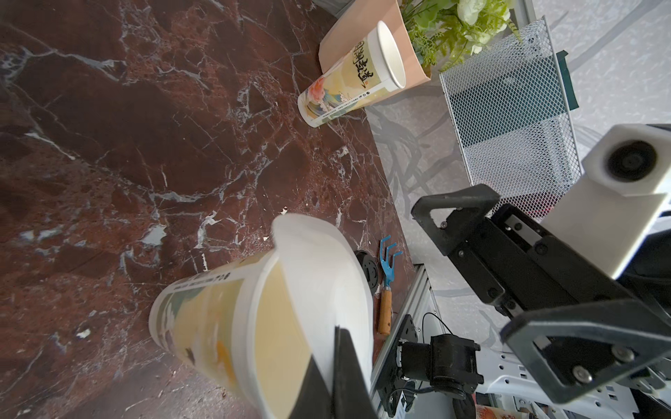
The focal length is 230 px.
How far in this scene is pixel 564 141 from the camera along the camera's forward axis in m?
0.472

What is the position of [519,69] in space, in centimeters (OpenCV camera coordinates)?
(36.8, -25.9, 46.7)

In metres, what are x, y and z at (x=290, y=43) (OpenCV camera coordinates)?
(-0.081, -0.291, 0.443)

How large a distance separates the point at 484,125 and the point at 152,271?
60.4 centimetres

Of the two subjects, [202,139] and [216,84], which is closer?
[202,139]

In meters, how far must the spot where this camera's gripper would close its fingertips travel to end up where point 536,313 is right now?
0.094

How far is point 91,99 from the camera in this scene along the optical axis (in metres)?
0.199

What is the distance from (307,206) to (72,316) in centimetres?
27.2

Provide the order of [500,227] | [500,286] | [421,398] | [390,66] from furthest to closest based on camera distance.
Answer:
[421,398], [390,66], [500,227], [500,286]

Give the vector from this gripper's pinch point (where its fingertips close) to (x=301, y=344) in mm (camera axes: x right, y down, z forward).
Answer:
(-15, 7, 11)

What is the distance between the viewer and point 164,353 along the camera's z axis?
0.202m

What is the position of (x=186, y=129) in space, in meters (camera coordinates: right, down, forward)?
(-0.161, -0.081, 0.257)

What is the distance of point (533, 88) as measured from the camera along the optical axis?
465mm

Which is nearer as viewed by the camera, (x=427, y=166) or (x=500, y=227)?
(x=500, y=227)

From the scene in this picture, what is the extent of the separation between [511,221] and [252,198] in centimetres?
27.8

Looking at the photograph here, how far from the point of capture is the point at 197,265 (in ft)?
0.780

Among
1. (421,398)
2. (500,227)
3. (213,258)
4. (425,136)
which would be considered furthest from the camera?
(425,136)

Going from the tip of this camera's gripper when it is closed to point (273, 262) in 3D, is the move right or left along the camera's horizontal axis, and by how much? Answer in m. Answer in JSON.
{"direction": "left", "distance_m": 0.027}

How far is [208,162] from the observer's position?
26.9 centimetres

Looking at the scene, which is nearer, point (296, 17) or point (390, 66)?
point (390, 66)

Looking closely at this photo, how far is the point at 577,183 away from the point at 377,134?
0.600 metres

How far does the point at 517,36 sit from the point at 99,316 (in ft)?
2.313

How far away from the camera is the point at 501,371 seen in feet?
1.272

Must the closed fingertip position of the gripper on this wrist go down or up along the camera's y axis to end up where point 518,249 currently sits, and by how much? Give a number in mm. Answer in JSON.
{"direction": "up", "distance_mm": 21}

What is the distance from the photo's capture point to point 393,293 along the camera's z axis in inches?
21.97

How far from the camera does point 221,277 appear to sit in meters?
0.137

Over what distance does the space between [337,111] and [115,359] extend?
0.382 metres
